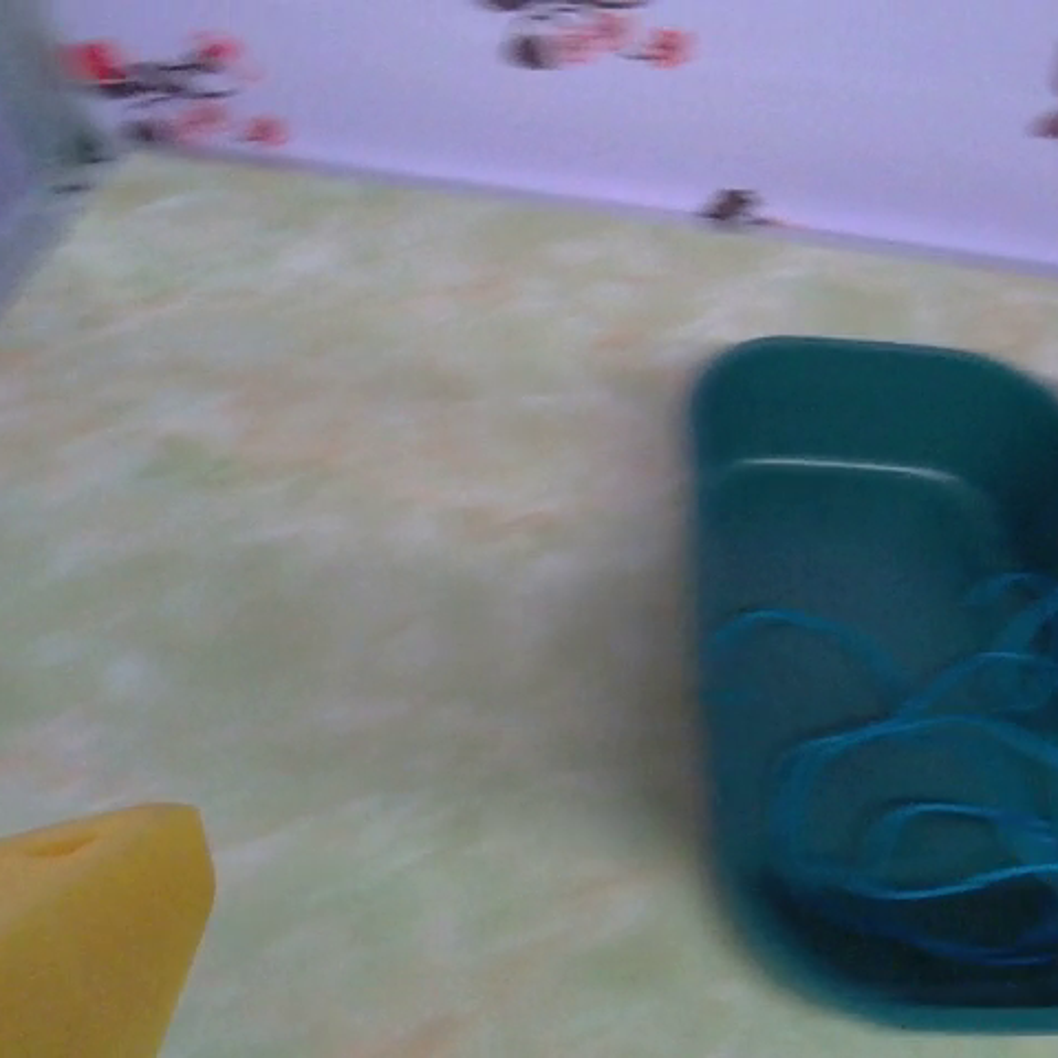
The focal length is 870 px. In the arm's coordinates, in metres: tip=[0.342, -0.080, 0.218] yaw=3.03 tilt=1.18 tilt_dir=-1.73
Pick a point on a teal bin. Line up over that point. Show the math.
Teal bin: at (876, 479)
Where the gripper would land: (551, 1049)
Error right in the picture ≈ 0.127 m
Error up in the picture ≈ 0.225 m
Picture right, in the arm's axes = (cos(yaw), sin(yaw)) = (cos(3.03), sin(3.03)) = (-0.994, 0.111)
Picture up, in the arm's axes = (-sin(yaw), cos(yaw)) = (-0.111, -0.994)
Move = error right × picture right + error up × picture up = 0.127 × (-0.994, 0.111) + 0.225 × (-0.111, -0.994) = (-0.151, -0.210) m
Goal = tip + move = (0.342, -0.080) + (-0.151, -0.210) = (0.191, -0.290) m
Distance to move = √((-0.151)² + (-0.210)²) = 0.259 m
Lined up before the move (within 0.02 m)? 0.259 ≥ 0.02, so no
